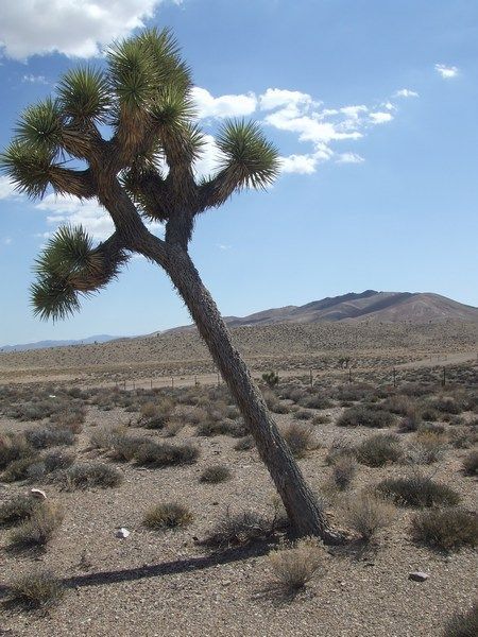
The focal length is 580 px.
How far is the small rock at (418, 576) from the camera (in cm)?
622.7
